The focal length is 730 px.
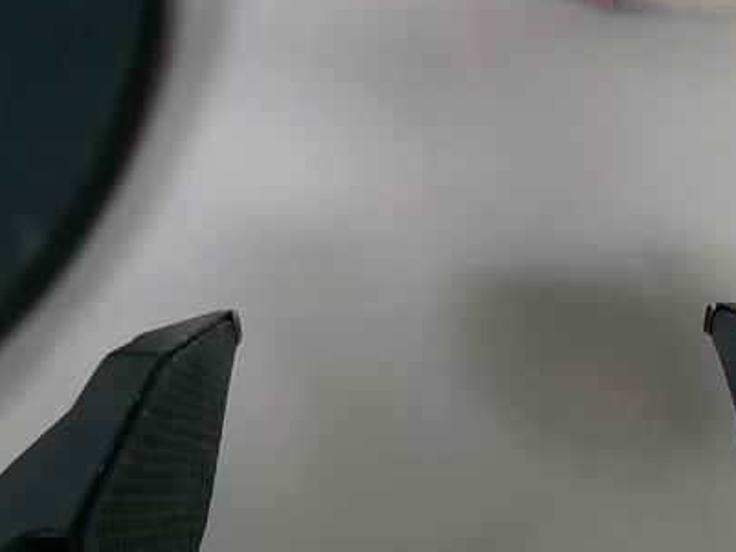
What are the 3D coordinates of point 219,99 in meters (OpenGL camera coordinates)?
(-0.035, 0.042, -0.172)

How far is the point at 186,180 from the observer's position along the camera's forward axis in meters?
0.167

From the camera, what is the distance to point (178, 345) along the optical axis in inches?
3.30

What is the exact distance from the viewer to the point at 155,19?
174 millimetres

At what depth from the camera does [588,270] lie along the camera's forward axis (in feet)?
0.439

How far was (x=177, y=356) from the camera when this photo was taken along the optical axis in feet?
0.264

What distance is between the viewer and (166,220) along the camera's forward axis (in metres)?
0.165

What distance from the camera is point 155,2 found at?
0.177 metres

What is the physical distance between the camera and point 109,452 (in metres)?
0.065

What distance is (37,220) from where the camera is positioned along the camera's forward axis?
165mm

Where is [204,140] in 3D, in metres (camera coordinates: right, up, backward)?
(-0.038, 0.032, -0.169)
